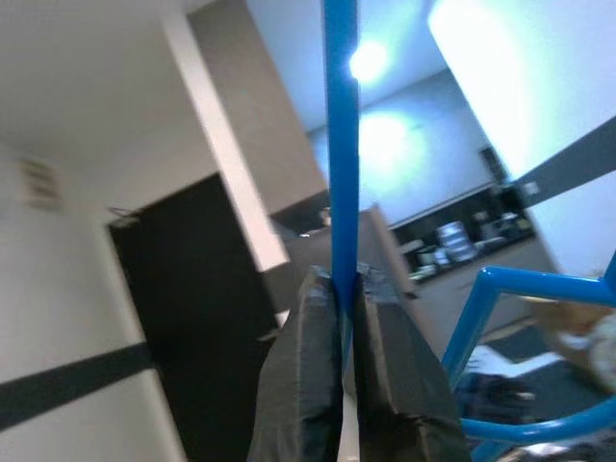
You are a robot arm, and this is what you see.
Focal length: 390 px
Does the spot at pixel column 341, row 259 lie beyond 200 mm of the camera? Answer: no
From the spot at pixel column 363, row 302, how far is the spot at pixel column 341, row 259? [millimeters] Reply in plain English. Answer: Close to 12 mm.
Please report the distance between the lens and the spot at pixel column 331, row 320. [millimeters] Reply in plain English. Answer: Estimated at 77 mm.
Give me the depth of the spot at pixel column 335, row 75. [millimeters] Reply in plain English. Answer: Around 77 mm.
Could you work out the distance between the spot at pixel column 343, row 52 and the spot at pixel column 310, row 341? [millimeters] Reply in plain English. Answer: Best guess: 54 mm.
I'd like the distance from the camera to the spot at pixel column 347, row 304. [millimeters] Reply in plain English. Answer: 89 mm, roughly.
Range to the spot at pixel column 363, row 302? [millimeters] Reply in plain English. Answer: 84 mm.
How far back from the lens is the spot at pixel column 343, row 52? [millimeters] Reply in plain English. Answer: The spot at pixel column 343, row 52 sits about 74 mm away.
